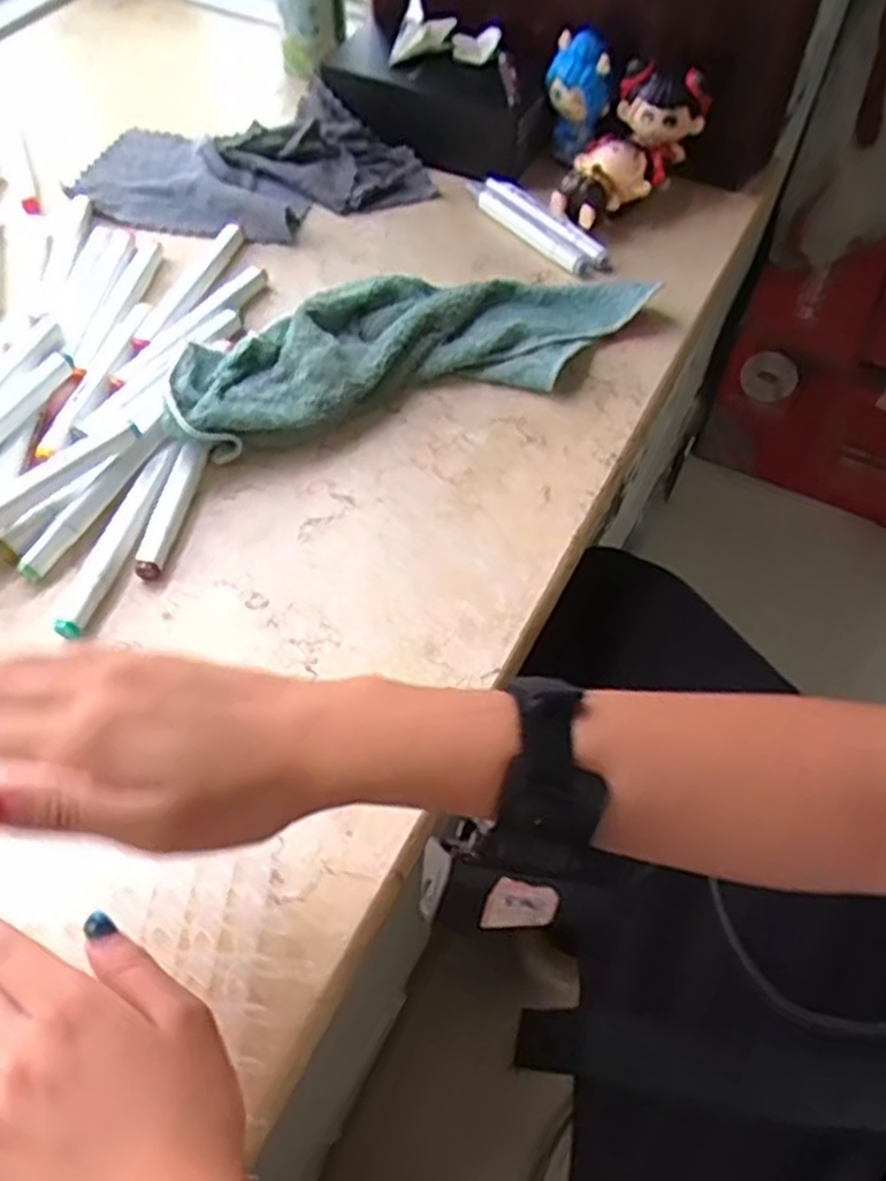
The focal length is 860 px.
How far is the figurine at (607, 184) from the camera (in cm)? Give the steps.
Endpoints: (551, 210), (646, 153)
True size ≈ 9.0 cm
Size in the image = √((646 − 551)² + (210 − 153)²) = 111 px
Distance from the camera = focal length × true size ÷ size in the image = 860 × 9.0 ÷ 111 = 69.7 cm
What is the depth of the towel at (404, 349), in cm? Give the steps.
Endpoints: (170, 377), (653, 296)
True size ≈ 34.2 cm
Size in the image = √((653 − 170)² + (377 − 296)²) = 490 px
Distance from the camera = focal length × true size ÷ size in the image = 860 × 34.2 ÷ 490 = 60.0 cm
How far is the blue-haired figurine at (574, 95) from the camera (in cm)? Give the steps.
Endpoints: (567, 29), (567, 164)
True size ≈ 11.5 cm
Size in the image = 164 − 29 = 135 px
Distance from the camera = focal length × true size ÷ size in the image = 860 × 11.5 ÷ 135 = 73.3 cm
